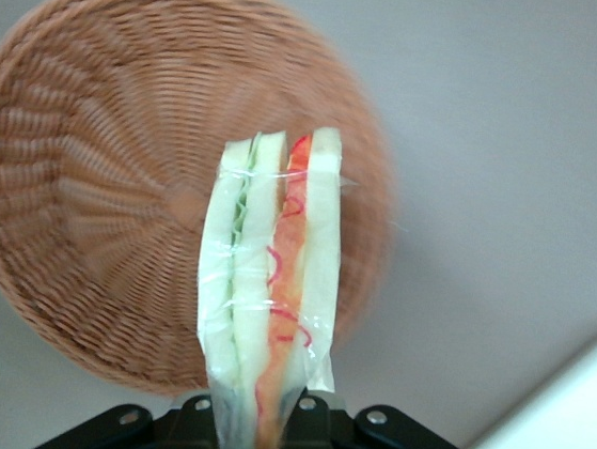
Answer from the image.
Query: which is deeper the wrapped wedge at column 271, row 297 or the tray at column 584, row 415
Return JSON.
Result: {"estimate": "tray"}
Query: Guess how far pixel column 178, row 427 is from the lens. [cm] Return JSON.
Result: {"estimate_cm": 10.4}
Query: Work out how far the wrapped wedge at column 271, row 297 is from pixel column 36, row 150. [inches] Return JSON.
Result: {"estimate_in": 10.9}
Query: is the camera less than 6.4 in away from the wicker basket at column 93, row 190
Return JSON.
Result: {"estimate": false}
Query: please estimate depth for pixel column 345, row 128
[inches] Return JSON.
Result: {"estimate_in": 10.7}
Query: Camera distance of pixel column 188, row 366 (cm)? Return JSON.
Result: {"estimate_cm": 32.5}
